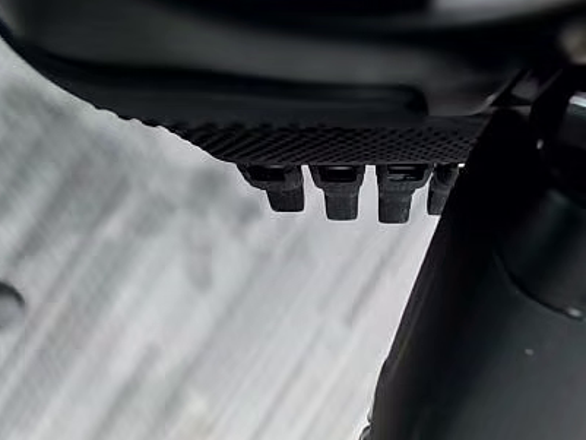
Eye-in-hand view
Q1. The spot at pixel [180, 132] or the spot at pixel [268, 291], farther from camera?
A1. The spot at pixel [268, 291]

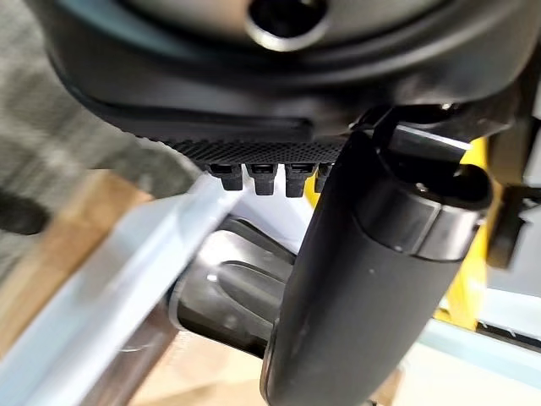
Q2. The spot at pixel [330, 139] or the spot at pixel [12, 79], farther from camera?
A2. The spot at pixel [12, 79]

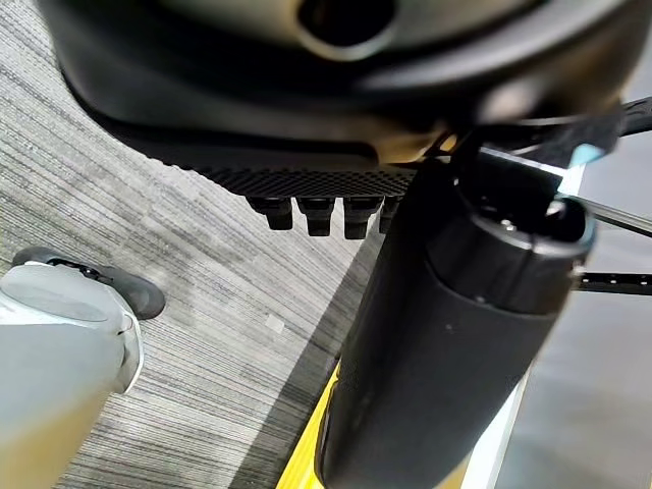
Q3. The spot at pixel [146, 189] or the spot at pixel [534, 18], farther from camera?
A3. The spot at pixel [146, 189]

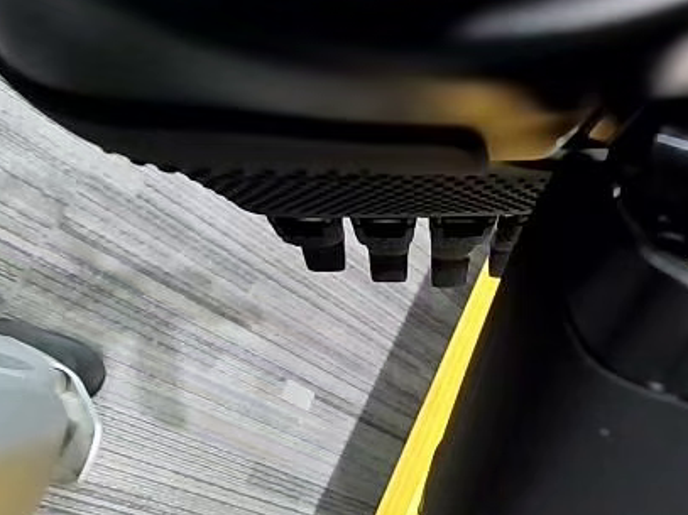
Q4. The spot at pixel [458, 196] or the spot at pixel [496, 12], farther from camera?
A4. The spot at pixel [458, 196]

